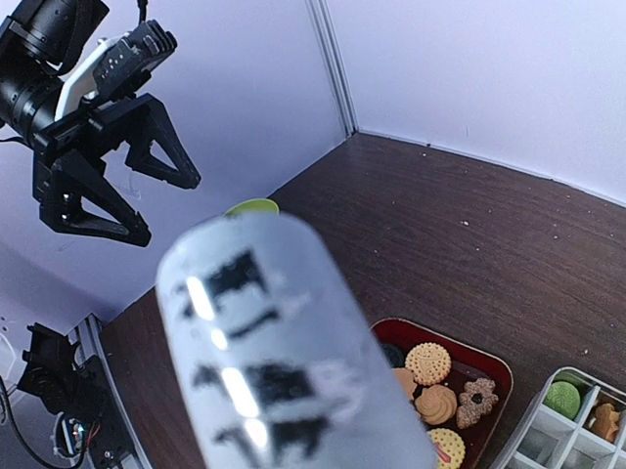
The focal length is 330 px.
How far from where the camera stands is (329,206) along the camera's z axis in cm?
57.3

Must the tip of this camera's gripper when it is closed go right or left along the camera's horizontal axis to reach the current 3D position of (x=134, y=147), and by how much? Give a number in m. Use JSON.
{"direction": "left", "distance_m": 0.159}

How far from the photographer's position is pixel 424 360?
311 millimetres

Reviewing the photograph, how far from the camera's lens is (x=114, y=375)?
40.4cm

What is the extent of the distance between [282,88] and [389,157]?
26.6 cm

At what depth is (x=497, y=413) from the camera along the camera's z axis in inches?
9.81

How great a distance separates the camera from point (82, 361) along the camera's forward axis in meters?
0.436

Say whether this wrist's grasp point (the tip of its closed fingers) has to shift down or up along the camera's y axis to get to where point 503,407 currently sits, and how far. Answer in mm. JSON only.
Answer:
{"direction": "down", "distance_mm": 106}

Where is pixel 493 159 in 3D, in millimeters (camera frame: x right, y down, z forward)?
(332, -137, 559)

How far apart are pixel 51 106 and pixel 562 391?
481mm

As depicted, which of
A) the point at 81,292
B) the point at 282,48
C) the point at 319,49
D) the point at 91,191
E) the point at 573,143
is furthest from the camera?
the point at 319,49

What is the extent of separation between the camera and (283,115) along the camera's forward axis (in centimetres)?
67.7

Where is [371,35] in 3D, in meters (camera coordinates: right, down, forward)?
(0.108, -0.400, 0.590)

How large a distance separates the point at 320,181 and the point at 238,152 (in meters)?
0.174

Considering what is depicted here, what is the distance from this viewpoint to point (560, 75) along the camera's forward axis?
1.227 feet

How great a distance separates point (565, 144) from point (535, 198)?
0.378ft

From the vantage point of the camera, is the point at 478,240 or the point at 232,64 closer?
the point at 478,240

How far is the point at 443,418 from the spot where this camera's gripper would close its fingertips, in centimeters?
23.8

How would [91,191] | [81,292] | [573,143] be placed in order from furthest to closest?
[81,292] > [573,143] > [91,191]

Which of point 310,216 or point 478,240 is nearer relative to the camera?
point 478,240

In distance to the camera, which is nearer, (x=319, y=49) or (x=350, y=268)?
(x=350, y=268)

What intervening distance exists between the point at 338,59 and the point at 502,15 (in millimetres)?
392

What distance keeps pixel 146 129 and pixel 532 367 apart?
42.9 centimetres

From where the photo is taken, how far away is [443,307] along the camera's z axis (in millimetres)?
366

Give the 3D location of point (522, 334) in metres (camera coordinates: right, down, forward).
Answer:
(0.226, 0.114, 0.306)

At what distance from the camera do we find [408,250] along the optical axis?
450 millimetres

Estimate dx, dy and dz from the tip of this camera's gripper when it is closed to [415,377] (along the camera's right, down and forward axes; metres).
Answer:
(0.095, 0.091, 0.208)
